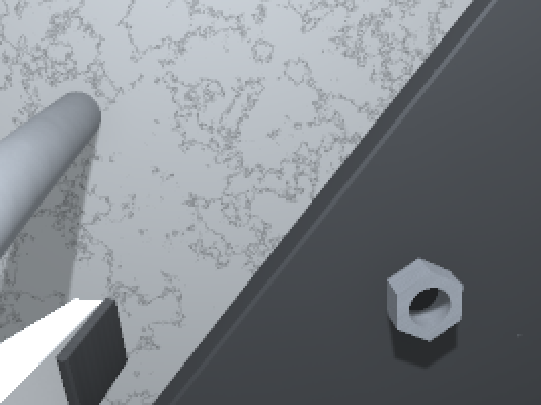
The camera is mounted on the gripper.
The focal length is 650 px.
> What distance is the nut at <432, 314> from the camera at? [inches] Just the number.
14.4
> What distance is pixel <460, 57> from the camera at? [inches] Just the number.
13.0
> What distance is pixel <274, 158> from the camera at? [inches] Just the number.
46.5
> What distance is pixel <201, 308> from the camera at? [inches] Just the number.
49.4
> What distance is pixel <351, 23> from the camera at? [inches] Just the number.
44.1
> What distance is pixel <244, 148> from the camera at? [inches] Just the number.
46.0
